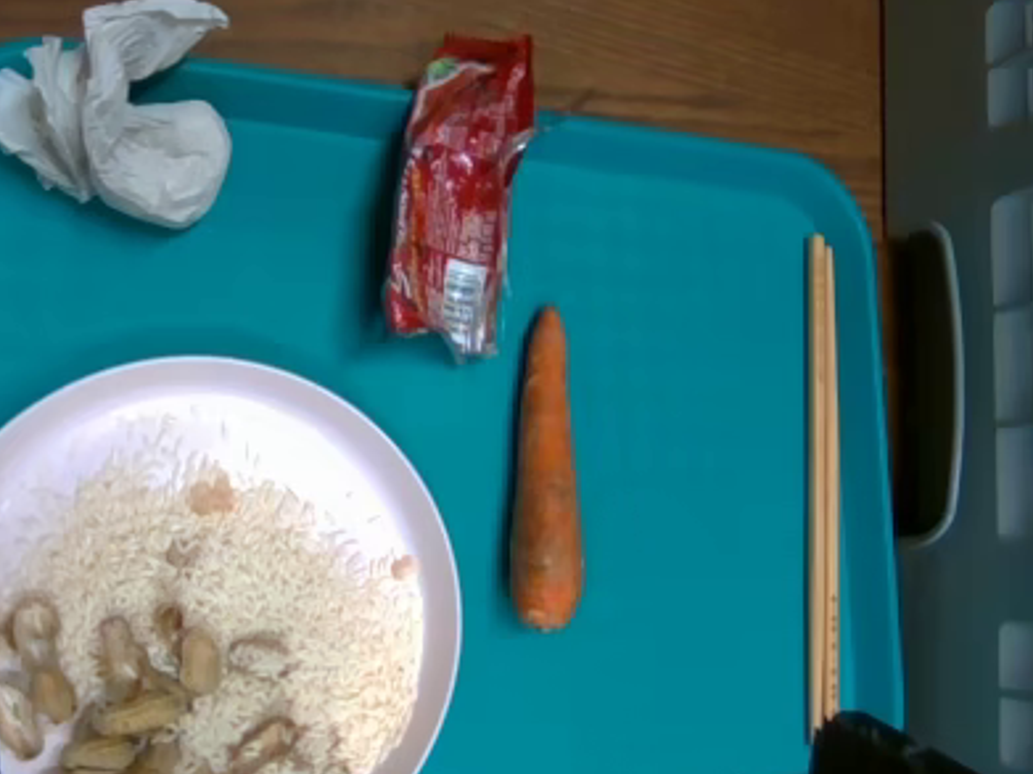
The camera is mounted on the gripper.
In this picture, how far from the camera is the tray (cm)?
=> 36.1
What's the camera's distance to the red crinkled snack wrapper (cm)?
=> 33.6
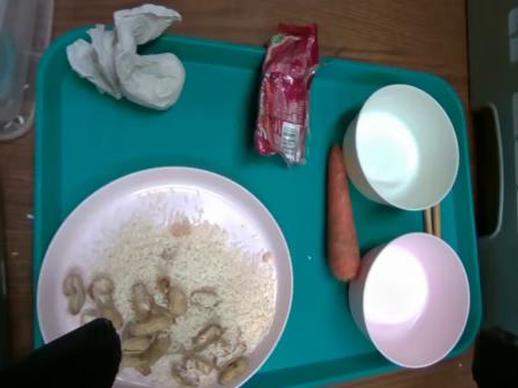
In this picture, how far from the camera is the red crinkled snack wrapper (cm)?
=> 33.9
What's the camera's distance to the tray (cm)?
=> 29.4
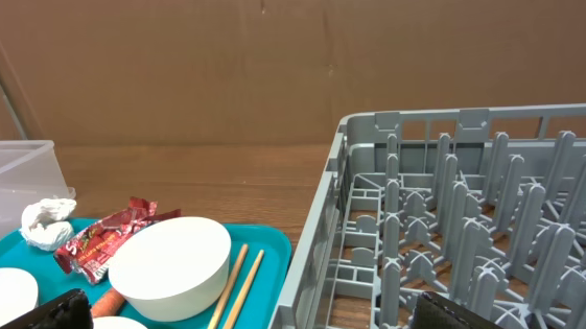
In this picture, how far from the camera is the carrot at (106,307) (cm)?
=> 31.9
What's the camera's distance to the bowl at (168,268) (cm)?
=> 32.7
